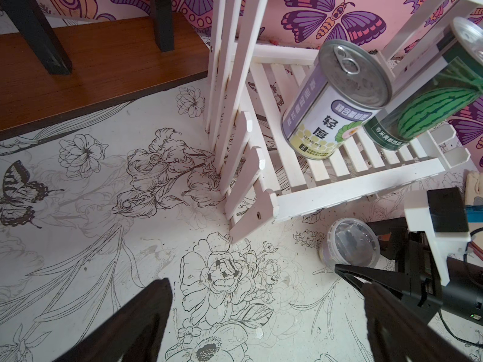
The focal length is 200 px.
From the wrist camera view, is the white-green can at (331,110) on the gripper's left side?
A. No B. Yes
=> A. No
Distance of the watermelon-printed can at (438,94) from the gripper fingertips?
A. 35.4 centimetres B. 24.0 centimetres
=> B. 24.0 centimetres
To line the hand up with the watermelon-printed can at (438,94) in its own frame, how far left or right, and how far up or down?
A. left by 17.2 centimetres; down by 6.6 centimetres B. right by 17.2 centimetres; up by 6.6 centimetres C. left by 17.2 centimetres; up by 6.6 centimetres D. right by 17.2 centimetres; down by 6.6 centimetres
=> B. right by 17.2 centimetres; up by 6.6 centimetres
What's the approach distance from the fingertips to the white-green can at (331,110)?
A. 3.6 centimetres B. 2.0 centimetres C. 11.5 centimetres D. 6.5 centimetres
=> C. 11.5 centimetres
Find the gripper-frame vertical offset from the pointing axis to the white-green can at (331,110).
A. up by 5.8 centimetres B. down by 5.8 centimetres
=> A. up by 5.8 centimetres
